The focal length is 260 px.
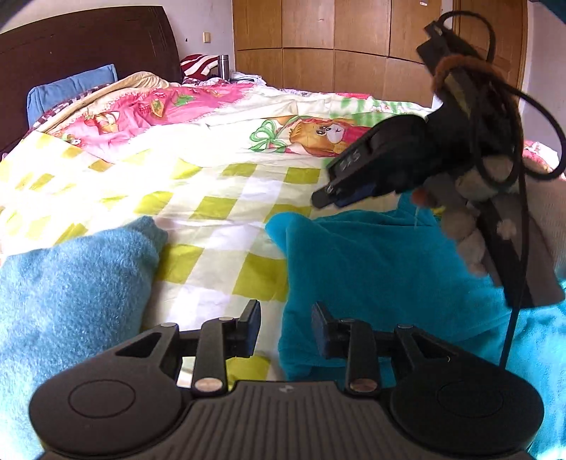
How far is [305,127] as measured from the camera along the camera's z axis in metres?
0.503

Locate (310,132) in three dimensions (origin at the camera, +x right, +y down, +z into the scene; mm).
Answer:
(49, -225, 494)

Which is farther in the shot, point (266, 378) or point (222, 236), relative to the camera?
point (222, 236)

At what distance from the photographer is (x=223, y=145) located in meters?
0.491

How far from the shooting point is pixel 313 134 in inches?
19.27

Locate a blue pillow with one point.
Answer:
[71,92]

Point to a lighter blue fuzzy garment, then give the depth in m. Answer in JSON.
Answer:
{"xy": [71, 290], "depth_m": 0.161}

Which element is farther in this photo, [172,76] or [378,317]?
[172,76]

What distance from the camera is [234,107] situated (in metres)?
0.783

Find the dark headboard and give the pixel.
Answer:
[88, 46]

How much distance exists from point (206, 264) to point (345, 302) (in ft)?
0.493

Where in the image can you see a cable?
(520, 293)

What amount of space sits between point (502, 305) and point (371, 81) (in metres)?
2.004

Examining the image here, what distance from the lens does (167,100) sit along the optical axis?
0.690 m

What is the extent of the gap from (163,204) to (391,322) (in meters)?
0.347

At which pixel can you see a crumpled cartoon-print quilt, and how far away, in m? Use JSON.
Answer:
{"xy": [301, 131], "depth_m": 0.497}

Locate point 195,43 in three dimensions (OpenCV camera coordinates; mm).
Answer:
(-585, -1303, 1260)

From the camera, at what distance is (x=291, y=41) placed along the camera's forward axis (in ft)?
5.224

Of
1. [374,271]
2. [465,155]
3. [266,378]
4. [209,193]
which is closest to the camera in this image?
[465,155]

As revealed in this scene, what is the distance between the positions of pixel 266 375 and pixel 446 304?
0.175 m

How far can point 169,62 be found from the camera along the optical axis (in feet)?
3.207

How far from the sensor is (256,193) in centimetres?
38.1

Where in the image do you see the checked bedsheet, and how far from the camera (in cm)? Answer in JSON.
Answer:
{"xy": [219, 212], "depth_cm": 35.2}
